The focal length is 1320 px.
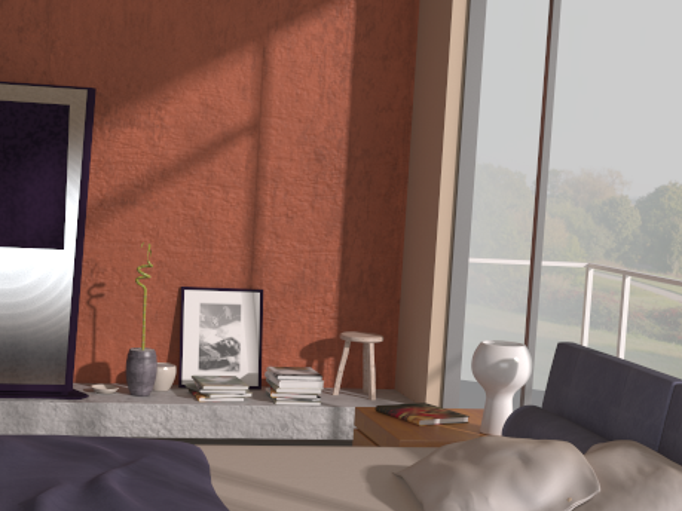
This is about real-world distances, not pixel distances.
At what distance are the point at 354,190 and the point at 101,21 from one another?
1667 mm

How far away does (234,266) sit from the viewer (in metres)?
7.30

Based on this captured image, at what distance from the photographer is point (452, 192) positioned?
6.97m

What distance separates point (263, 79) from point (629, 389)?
3.70 m

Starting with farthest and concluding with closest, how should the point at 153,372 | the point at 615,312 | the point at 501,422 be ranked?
the point at 615,312, the point at 153,372, the point at 501,422

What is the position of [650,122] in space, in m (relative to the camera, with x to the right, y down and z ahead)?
(5.40, -2.32, 23.32)

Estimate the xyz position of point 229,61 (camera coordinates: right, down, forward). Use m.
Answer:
(-0.61, -1.06, 7.21)

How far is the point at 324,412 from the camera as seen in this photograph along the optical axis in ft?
22.6

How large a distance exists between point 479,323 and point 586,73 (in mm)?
4959

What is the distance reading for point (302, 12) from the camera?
7285 millimetres

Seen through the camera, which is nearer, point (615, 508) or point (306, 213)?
point (615, 508)

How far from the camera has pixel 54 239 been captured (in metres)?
6.62

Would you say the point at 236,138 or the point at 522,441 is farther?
the point at 236,138

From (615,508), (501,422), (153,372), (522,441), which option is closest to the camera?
(615,508)

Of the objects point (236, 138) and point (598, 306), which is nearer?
point (236, 138)

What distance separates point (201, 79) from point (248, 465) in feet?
11.4

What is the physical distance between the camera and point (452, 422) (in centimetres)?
508

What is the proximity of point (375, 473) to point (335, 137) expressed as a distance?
11.5 ft

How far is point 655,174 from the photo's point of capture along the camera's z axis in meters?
23.3

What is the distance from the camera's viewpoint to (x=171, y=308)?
7235 mm

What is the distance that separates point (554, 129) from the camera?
24.0 m

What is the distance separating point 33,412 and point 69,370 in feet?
0.92

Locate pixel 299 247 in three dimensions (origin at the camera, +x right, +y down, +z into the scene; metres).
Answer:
(-0.23, -0.04, 7.38)
